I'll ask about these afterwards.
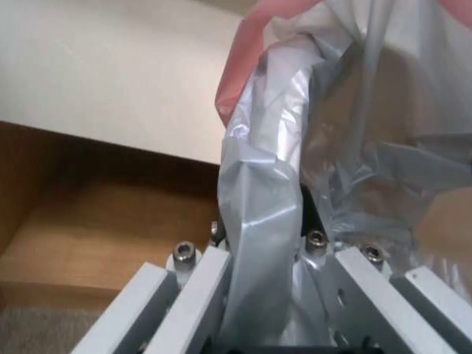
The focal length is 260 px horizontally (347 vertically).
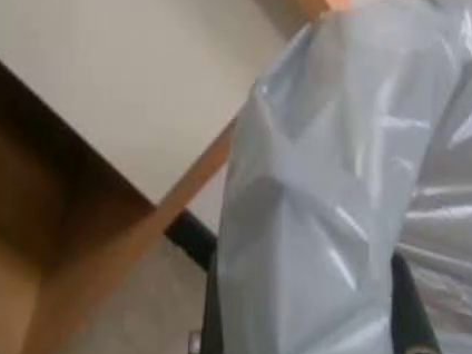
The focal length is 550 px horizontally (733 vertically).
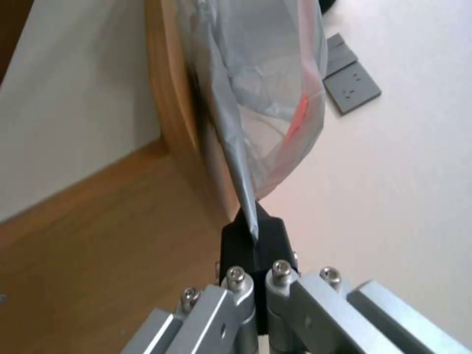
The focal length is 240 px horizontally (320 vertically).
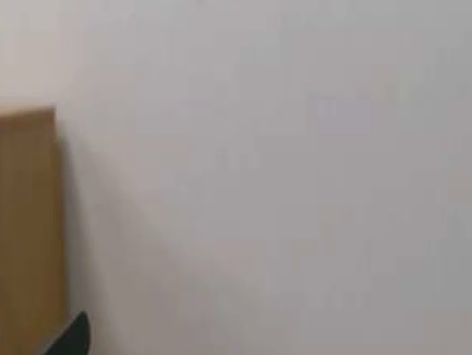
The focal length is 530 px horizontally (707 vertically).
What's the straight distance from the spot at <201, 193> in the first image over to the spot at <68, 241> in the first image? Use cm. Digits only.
28.0

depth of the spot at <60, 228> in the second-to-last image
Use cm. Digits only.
13.2

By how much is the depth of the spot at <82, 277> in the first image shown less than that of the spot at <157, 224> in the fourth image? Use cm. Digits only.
23.5

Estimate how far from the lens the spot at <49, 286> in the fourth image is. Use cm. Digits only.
64.0

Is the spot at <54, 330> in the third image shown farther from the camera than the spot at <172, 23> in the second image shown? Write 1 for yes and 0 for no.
0

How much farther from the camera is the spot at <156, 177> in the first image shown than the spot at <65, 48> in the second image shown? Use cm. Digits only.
31.9

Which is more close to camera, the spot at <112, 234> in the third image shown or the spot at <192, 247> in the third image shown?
spot at <112, 234> in the third image shown

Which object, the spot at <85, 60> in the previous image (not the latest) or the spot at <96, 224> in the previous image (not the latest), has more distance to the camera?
spot at <85, 60> in the previous image (not the latest)

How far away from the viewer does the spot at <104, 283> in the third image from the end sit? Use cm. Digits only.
41.6

